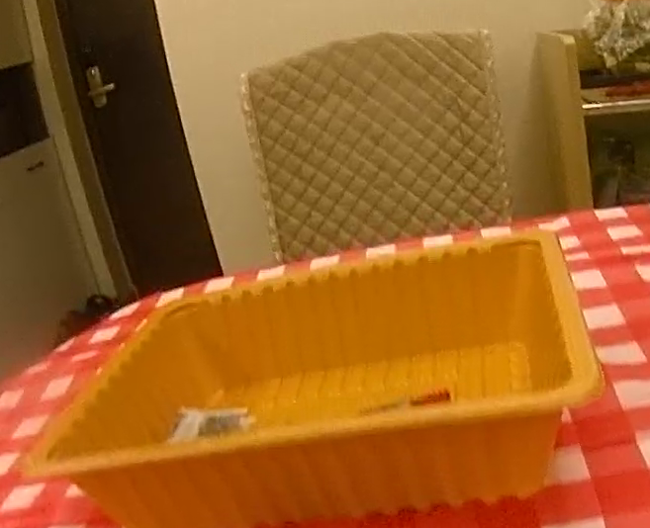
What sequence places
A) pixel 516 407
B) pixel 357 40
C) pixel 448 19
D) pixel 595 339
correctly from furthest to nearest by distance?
pixel 448 19
pixel 357 40
pixel 595 339
pixel 516 407

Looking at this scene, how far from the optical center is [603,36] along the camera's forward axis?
47.73 inches

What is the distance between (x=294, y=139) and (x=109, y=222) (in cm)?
240.6

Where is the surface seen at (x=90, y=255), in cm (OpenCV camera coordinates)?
(-112.3, -8.5, 343.3)

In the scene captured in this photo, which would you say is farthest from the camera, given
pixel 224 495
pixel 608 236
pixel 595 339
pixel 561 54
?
pixel 561 54

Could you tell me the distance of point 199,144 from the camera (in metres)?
1.610

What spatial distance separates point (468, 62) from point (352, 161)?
265 millimetres

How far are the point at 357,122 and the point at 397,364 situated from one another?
87.2 cm

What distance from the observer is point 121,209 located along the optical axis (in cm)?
352.2

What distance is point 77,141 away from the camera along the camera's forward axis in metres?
3.339

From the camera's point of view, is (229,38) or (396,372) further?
(229,38)

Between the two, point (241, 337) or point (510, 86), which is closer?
point (241, 337)

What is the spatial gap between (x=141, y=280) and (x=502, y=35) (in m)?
2.594

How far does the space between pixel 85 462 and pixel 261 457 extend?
0.087 meters

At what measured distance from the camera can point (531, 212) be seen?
148.8cm

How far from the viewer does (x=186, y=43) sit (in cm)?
154.4

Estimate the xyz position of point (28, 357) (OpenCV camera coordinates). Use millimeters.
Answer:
(-1228, 312, 2856)

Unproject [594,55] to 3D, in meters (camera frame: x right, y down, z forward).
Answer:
(0.456, -0.395, 1.241)

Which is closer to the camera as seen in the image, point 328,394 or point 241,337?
point 328,394

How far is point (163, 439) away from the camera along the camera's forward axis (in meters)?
0.446

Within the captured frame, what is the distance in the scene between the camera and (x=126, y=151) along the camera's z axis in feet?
11.204

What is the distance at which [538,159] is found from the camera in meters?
1.464

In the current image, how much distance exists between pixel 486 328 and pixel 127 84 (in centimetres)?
315.7
